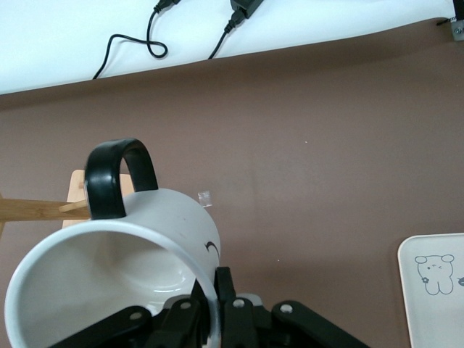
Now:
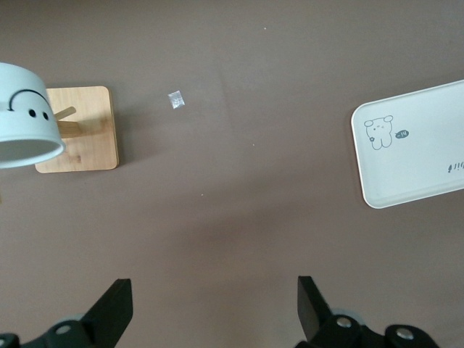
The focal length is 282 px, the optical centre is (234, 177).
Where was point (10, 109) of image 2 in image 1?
moved
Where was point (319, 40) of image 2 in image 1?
[363, 160]
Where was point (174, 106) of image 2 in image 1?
[201, 205]
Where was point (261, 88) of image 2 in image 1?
[295, 201]
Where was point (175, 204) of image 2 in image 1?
hidden
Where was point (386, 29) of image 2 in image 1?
[442, 157]
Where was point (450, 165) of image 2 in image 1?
out of view
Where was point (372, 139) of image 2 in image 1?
[425, 280]
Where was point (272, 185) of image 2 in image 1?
hidden
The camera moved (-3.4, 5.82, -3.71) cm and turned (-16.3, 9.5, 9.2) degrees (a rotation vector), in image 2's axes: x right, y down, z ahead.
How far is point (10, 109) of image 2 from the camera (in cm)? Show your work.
Same point in image 1: it moved, so can't triangulate
Depth ~ 26.1 cm
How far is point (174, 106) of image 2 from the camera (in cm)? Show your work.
Same point in image 1: (201, 205)
Lens distortion: small
Without the rotation = (201, 205) rotated by (16.3, -9.5, -9.2) degrees = (150, 133)
Shift in y = 133 - 106 = 27 px
Pixels from centre = 133 - 177 = -44 px
Depth = (focal length * move down - pixels from centre * move ahead) / shift = (282 * 5.82 - (-44) * (-3.71)) / 27 = (1641.24 - 163.24) / 27 = 1478 / 27 = 54.7 cm
